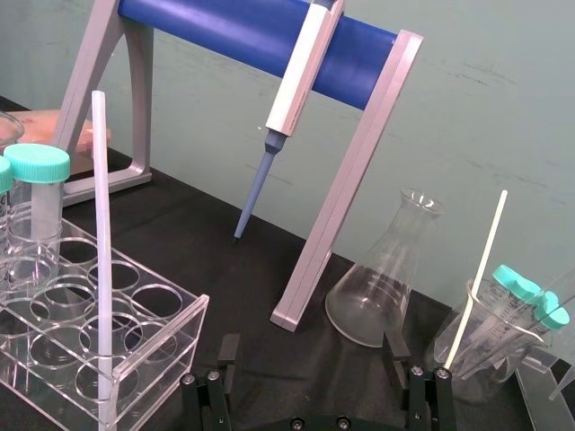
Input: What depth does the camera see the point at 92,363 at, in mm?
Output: around 172 millimetres
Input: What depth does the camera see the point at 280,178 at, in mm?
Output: around 765 millimetres
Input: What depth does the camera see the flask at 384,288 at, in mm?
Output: around 331 millimetres
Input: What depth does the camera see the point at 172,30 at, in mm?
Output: around 330 millimetres
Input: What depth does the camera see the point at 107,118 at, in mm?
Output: around 871 millimetres
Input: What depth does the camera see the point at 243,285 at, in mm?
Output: around 372 millimetres
